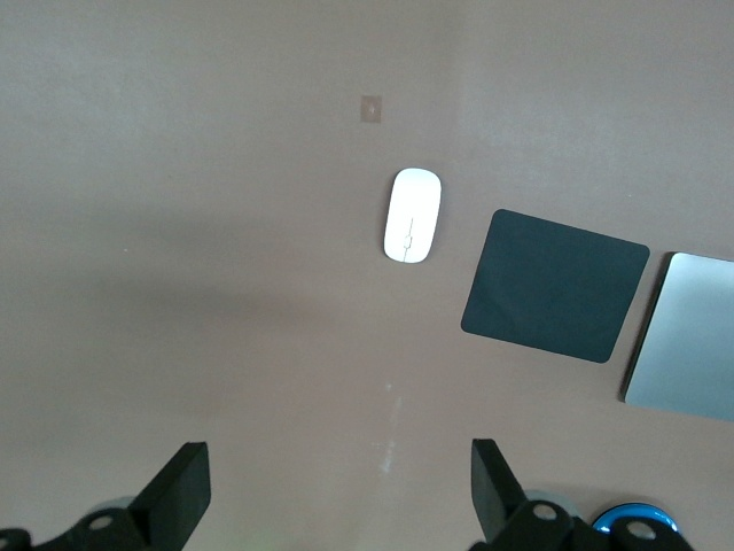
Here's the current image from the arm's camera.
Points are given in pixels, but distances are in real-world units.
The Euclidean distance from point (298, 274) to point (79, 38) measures 36.2 centimetres.
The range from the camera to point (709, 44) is 50.2 centimetres.
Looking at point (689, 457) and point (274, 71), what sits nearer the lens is point (274, 71).
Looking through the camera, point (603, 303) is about 56.9 centimetres away.
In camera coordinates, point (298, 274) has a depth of 55.9 centimetres.
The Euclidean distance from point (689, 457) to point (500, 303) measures 36.1 centimetres.
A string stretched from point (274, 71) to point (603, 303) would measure 49.4 centimetres.
